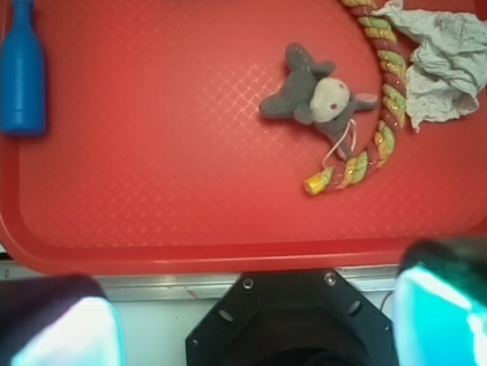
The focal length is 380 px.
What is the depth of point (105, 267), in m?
0.277
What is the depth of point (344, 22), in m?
0.306
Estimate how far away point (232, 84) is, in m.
0.300
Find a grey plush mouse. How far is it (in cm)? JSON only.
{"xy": [315, 95], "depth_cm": 26.2}
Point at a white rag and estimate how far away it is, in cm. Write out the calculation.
Position in the image: (443, 60)
Endpoints: (434, 11), (469, 113)
Apparent size = sqrt((469 - 434)^2 + (113 - 11)^2) = 108 px
Physical size ≈ 8.4 cm
Depth = focal length * physical size / apparent size = 380 * 8.4 / 108 = 29.6 cm
